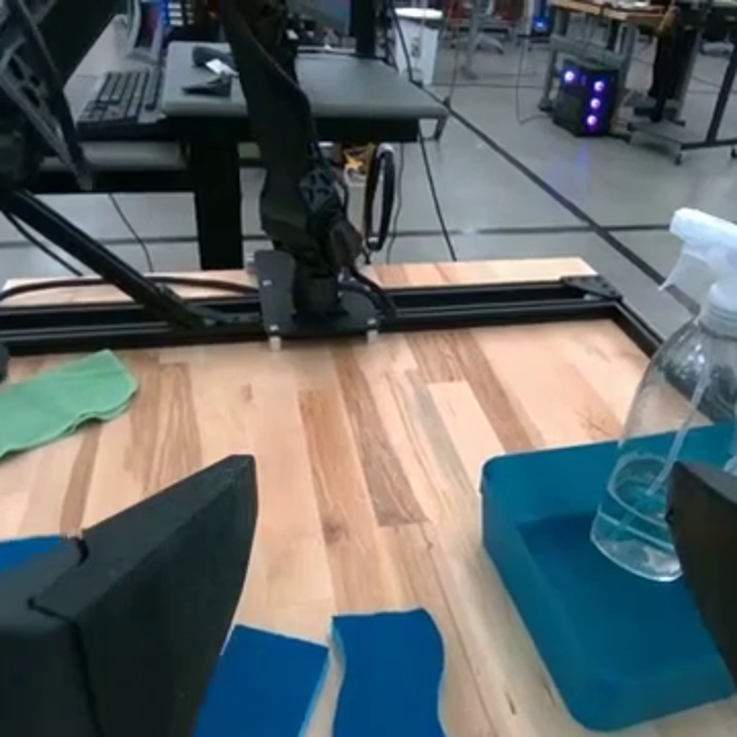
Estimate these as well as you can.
Q1. Which way and how far, on each of its three axes, should the hand travel to reach the blue sponge @ column 392, row 645?
A1. The TCP reaches the blue sponge @ column 392, row 645 after a tool-frame translation of 0.019 metres left, 0.258 metres down and 0.238 metres forward.

Q2. if the hand moves 0.13 metres straight ahead, does it still fall short of the blue tray @ column 623, row 643
A2. Yes

Q3. Which way to the blue tray @ column 623, row 643 from the tool tip, left or right?
A3. The lateral correction needed for the blue tray @ column 623, row 643 is to the right.

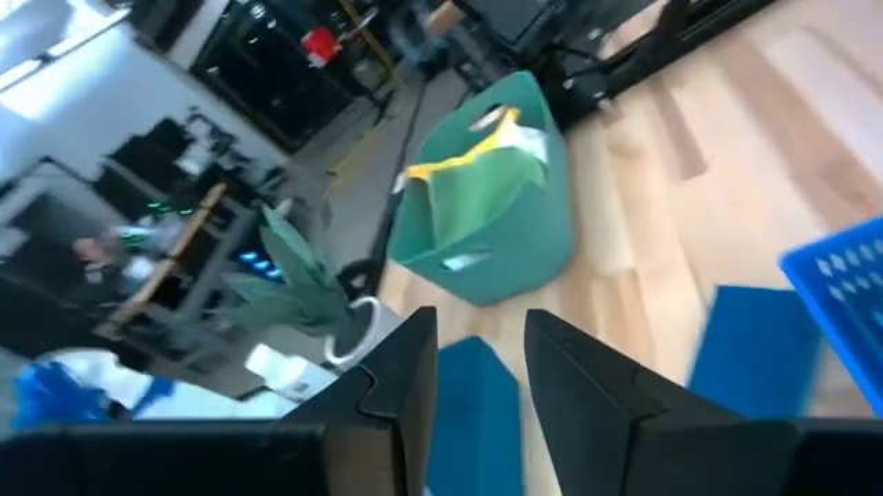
Q4. Which way and how far, on each of its three axes, should the hand travel to reach the white bottle @ column 295, row 378?
A4. The TCP reaches the white bottle @ column 295, row 378 after a tool-frame translation of 0.151 metres left, 0.200 metres down and 0.258 metres forward.

Q5. if the hand moves 0.2 metres straight ahead, does it still fall short of the blue tray @ column 832, row 267
A5. No

Q6. Which way to the blue tray @ column 832, row 267 from the tool tip, left or right?
A6. The lateral correction needed for the blue tray @ column 832, row 267 is to the right.

